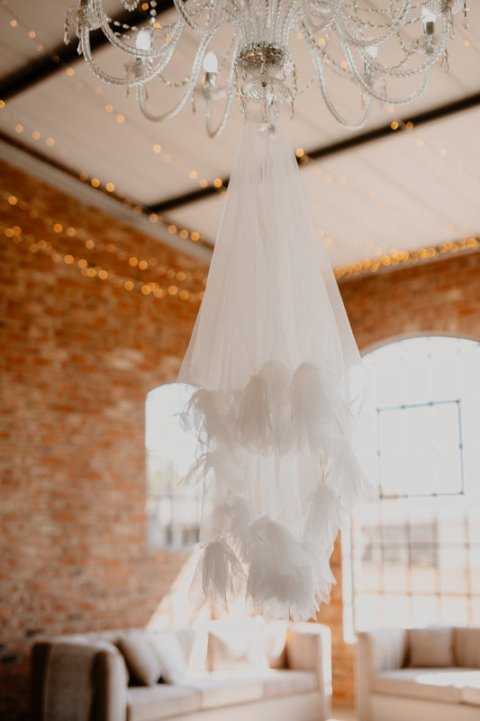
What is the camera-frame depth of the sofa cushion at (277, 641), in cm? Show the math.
Opposite edges: (276, 620), (272, 667)
Real size across the line of sight ≈ 36.5 cm
Size in the image = √((276 − 272)² + (667 − 620)²) = 47 px
Focal length ≈ 800 px
Distance = focal length × real size ÷ size in the image = 800 × 36.5 ÷ 47 = 621.3 cm
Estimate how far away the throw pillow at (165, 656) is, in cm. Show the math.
Opposite edges: (161, 631), (178, 683)
Real size across the line of sight ≈ 38.0 cm
Size in the image = √((178 − 161)² + (683 − 631)²) = 55 px
Distance = focal length × real size ÷ size in the image = 800 × 38.0 ÷ 55 = 552.7 cm
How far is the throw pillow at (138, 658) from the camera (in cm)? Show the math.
Opposite edges: (125, 631), (151, 686)
Real size across the line of sight ≈ 39.7 cm
Size in the image = √((151 − 125)² + (686 − 631)²) = 61 px
Distance = focal length × real size ÷ size in the image = 800 × 39.7 ÷ 61 = 520.7 cm
